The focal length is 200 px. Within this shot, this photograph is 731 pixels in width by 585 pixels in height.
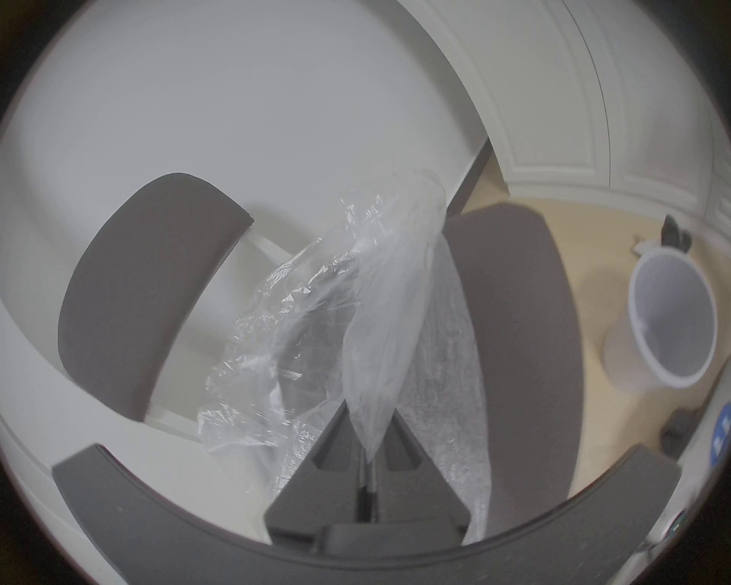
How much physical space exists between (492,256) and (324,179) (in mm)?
473

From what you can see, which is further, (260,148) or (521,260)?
(260,148)

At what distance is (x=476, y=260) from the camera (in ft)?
0.530

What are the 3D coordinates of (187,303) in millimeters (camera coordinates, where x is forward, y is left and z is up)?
(224, 255, -15)

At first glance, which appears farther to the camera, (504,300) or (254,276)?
(254,276)

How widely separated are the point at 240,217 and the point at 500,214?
1.250ft

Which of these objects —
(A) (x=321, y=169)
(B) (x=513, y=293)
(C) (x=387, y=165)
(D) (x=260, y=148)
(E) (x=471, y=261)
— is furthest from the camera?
(C) (x=387, y=165)

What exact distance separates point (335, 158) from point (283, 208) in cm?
20.2

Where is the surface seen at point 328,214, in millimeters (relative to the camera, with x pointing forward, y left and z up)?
(509, 98, 214)

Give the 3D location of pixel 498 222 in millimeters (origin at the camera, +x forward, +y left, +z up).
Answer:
(163, -133, 70)

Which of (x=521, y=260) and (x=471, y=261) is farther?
(x=471, y=261)

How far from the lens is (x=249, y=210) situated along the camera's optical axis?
15.95 inches

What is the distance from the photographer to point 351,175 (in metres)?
0.506

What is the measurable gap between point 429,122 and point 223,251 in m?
0.822

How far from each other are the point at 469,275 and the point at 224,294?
50.9 cm

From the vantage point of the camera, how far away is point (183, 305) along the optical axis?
0.218 metres

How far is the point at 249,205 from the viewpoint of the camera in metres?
0.402

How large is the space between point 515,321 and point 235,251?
52.3cm

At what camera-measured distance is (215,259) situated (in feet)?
0.859

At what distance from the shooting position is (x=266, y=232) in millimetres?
440

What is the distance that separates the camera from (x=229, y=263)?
411 millimetres

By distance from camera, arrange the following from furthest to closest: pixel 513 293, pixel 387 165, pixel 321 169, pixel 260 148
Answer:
pixel 387 165 → pixel 321 169 → pixel 260 148 → pixel 513 293

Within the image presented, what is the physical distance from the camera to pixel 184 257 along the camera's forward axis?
0.729 ft
